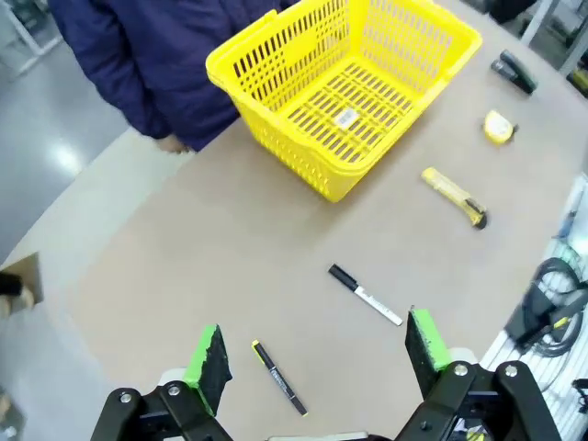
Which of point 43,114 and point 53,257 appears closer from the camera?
point 53,257

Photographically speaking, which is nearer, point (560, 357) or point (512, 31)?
point (560, 357)

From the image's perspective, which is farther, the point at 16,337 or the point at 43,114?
the point at 43,114

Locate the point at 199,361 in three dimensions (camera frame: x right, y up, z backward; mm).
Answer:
(-34, -50, -112)

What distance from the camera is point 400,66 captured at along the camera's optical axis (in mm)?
553

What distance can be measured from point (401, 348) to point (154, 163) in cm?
151.6

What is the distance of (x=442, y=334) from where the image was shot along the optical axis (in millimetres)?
461

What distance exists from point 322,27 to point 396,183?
0.971 ft

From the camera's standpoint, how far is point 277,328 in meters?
0.474

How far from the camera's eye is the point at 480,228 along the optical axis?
0.505 metres

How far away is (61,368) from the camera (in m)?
1.243

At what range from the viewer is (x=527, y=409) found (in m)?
0.067

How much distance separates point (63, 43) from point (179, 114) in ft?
8.460

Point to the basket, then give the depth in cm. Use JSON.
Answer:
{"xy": [345, 87], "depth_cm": 59.4}

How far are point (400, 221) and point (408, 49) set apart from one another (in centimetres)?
30.9

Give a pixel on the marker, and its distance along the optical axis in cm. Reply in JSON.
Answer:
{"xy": [368, 299], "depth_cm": 47.6}

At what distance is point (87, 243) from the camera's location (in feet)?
4.778

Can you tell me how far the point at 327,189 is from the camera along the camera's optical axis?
480 millimetres

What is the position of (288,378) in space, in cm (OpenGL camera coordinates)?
(-0.7, -22.6, -45.1)
